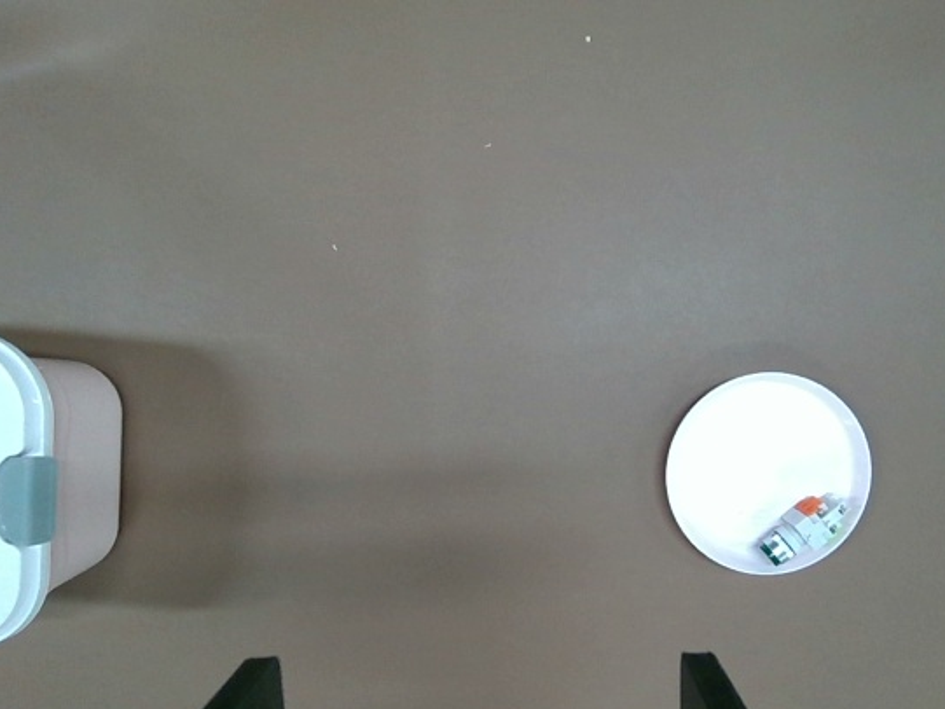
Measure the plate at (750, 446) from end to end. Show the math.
Actual span: about 18.5 cm
Endpoints: (666, 474), (870, 474)
Span in pixels = 870 - 666 = 204 px
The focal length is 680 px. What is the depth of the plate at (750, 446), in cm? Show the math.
Depth = focal length * actual span / span in pixels = 680 * 18.5 / 204 = 61.7 cm
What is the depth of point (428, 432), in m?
0.631
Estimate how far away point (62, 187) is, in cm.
62.3
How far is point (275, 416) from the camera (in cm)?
63.4
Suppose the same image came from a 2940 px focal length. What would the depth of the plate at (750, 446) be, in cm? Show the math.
Depth = focal length * actual span / span in pixels = 2940 * 18.5 / 204 = 266.6 cm
